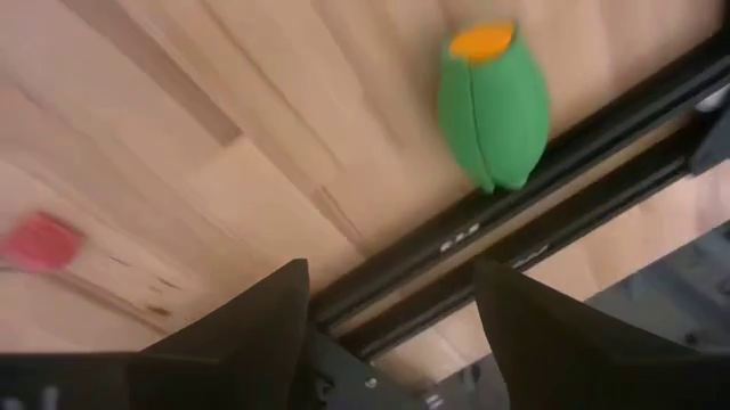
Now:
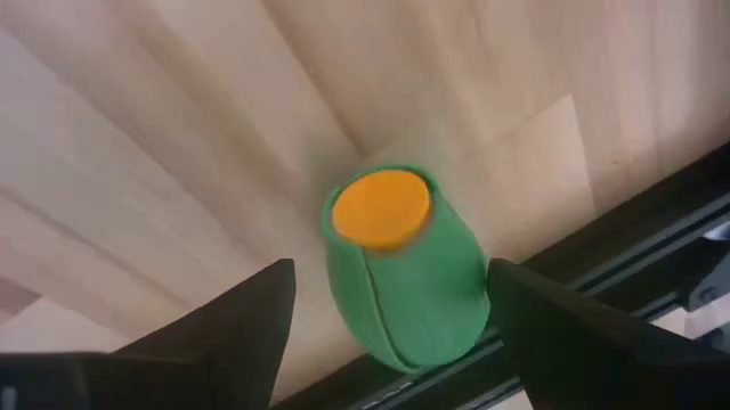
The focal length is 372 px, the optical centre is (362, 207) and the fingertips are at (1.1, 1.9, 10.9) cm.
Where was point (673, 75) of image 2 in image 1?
out of view
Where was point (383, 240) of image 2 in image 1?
[484, 51]
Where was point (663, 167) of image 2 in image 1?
[666, 53]
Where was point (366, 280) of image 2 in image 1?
[467, 83]
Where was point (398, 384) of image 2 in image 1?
[469, 226]
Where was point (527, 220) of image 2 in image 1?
[566, 96]
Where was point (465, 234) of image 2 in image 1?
[534, 66]
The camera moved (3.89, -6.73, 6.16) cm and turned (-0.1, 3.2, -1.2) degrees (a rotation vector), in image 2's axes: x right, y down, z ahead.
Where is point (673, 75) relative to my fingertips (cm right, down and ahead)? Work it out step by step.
In image 1: out of view, so can't triangulate
Estimated depth ≈ 14.1 cm
Right of the camera ≈ 12.0 cm
Down from the camera ≈ -5.1 cm
From the fingertips = (right, down, depth) − fingertips = (12.0, -5.1, 14.1) − (1.1, 1.9, 10.9) = (10.9, -7.0, 3.2) cm
Would closing now pinch that exact spot? no
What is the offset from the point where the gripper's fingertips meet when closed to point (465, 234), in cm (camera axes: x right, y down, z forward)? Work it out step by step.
In image 1: (534, 66)
Lens distortion: small
Corrected for the turn = (534, 66) rotated by (0.1, -3.2, 1.2) degrees = (512, 72)
Shift in y = 72 − 234 = -162 px
Pixels from centre = 72 − 207 = -135 px
Depth = (focal length × move down − pixels from centre × move ahead) ÷ shift = (372 × (-6.73) − (-135) × 6.16) ÷ (-162) = (-2503.56 − (-831.6)) ÷ (-162) = -1671.96 ÷ (-162) = 10.3 cm
Right of the camera = (x − centre x) × depth ÷ focal length = (465 − 362) × 10.3 ÷ 372 = 2.9 cm
Down from the camera = (y − centre y) × depth ÷ focal length = (234 − 207) × 10.3 ÷ 372 = 0.7 cm
From the fingertips = (right, down, depth) − fingertips = (2.9, 0.7, 10.3) − (1.1, 1.9, 10.9) = (1.8, -1.2, -0.6) cm
Would closing now pinch that exact spot? maybe
